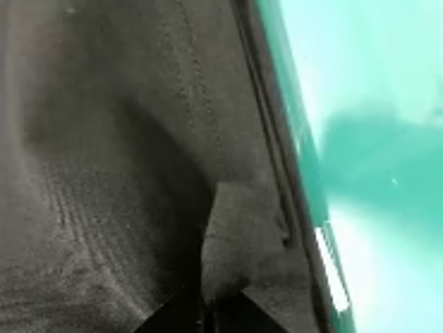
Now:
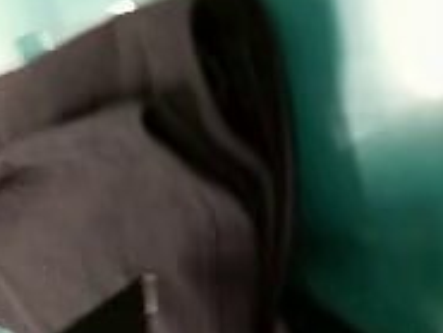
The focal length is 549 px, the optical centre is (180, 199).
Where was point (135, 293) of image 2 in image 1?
on the gripper
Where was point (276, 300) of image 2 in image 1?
on the gripper
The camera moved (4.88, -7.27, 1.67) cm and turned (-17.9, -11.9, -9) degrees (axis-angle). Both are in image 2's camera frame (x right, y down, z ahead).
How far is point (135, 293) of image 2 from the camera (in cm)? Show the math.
Same point in image 1: it moves with the camera, so can't triangulate
Estimated depth ≈ 14.9 cm
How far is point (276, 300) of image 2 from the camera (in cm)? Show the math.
Same point in image 1: it moves with the camera, so can't triangulate
Estimated depth ≈ 14.7 cm
